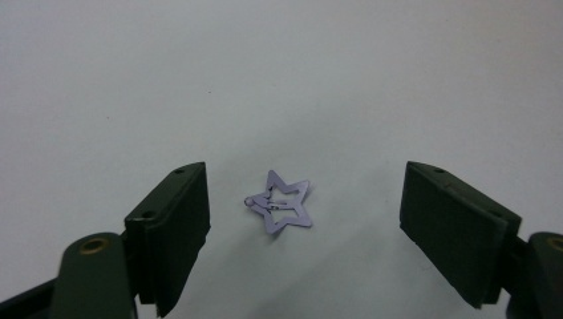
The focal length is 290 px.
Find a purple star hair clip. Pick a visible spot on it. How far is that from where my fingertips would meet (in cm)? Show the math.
Where the fingertips would meet: pixel (306, 178), depth ≈ 11.4 cm
Purple star hair clip: pixel (260, 202), depth ≈ 13.5 cm
Forward = object depth - fingertip depth = 13.5 - 11.4 = 2.1 cm
Right of the fingertips ≈ -1.9 cm
Down from the fingertips ≈ 1.3 cm
Straight-line distance = √(forward² + right² + down²) = √(2.1² + (-1.9)² + 1.3²) = 3.1 cm
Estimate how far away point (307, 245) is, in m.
0.126
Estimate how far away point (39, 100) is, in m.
0.206
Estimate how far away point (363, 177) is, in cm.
13.9
